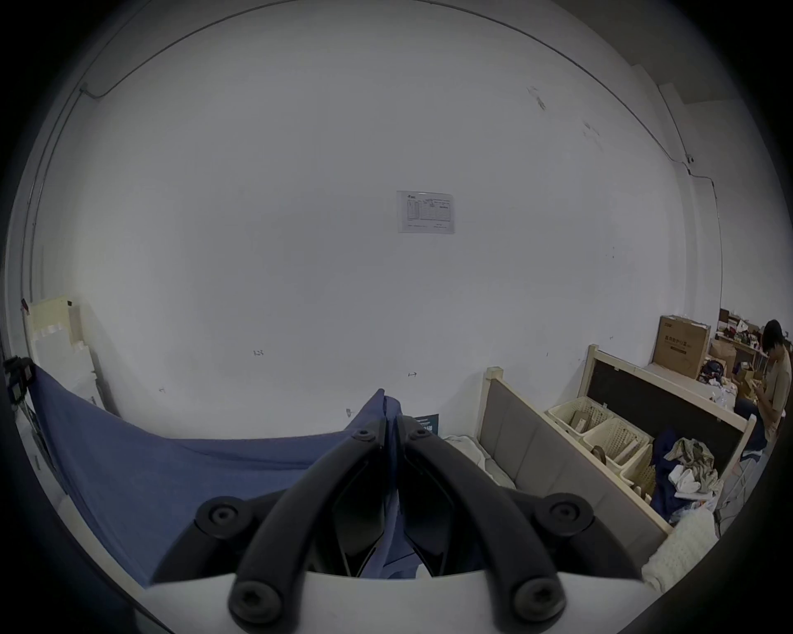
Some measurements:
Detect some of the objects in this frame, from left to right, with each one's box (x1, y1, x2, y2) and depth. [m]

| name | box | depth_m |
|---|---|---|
| white paper sheet | [398, 191, 454, 234] | 0.819 |
| white plastic basket | [547, 397, 614, 442] | 1.173 |

